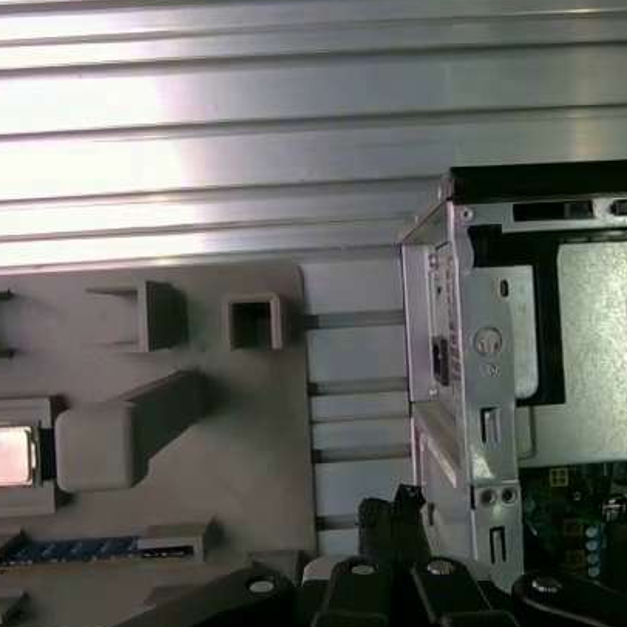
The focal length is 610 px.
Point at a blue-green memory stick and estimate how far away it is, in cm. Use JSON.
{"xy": [77, 547], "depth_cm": 34.4}
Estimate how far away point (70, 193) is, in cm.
36.9
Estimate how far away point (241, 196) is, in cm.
37.0
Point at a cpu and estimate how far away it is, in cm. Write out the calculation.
Pixel: (6, 454)
Edge pixels: (5, 425), (5, 487)
Span in the image = 487 - 425 = 62 px
Real span ~ 3.5 cm
Distance from the camera = focal length * real span / span in the image = 610 * 3.5 / 62 = 34.4 cm
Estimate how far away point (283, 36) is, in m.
0.374
